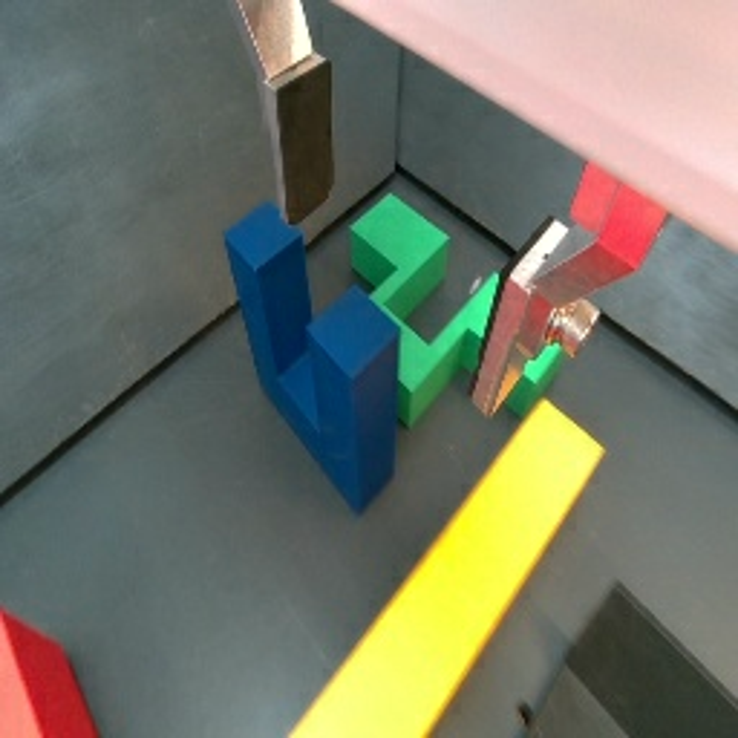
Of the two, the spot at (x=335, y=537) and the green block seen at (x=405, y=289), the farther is the green block seen at (x=405, y=289).
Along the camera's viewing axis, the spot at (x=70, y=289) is 284 mm out.
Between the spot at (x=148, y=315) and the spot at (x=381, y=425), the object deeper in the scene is the spot at (x=148, y=315).
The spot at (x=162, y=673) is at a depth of 227 mm.
